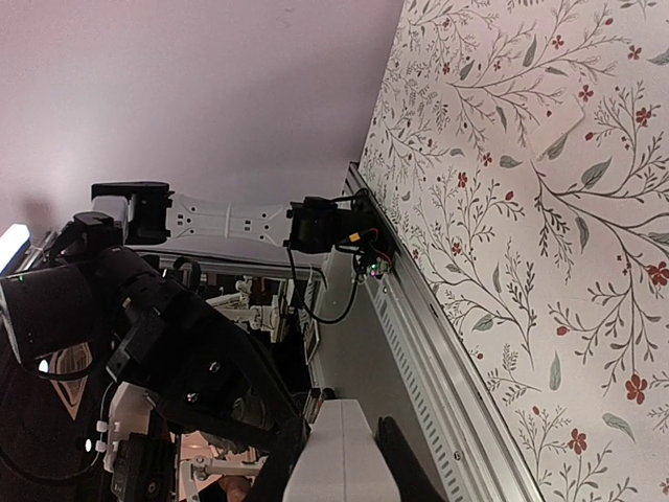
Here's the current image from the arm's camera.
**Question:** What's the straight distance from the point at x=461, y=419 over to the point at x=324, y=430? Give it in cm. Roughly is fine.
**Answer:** 31 centimetres

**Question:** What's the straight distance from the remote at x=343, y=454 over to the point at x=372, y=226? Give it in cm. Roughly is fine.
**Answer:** 52 centimetres

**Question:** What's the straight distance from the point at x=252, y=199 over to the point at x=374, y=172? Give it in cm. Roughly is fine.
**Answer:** 29 centimetres

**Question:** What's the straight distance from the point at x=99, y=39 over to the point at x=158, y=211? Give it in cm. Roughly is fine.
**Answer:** 41 centimetres

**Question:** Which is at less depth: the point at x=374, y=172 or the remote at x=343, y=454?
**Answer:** the remote at x=343, y=454

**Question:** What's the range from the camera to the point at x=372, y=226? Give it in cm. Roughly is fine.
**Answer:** 58 centimetres

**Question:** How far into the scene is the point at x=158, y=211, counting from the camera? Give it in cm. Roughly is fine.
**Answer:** 49 centimetres

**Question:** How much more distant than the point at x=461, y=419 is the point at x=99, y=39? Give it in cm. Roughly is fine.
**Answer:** 18 centimetres

